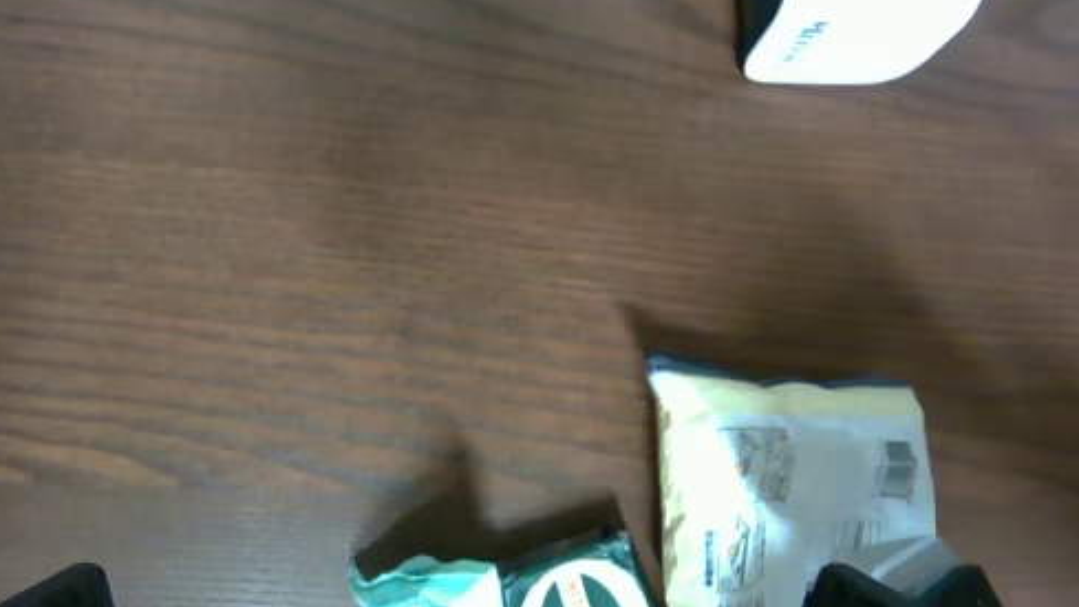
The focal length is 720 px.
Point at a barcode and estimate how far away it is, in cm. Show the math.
Location: (901, 462)
Opposite edges: (898, 442), (898, 497)
Apparent size = 497 - 442 = 55 px
Actual size ≈ 2.3 cm
Distance = focal length × actual size / apparent size = 720 × 2.3 / 55 = 30.1 cm
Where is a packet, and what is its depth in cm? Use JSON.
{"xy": [793, 460], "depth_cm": 27.8}
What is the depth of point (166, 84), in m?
0.319
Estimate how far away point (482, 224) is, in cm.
32.9
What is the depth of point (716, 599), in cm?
27.4
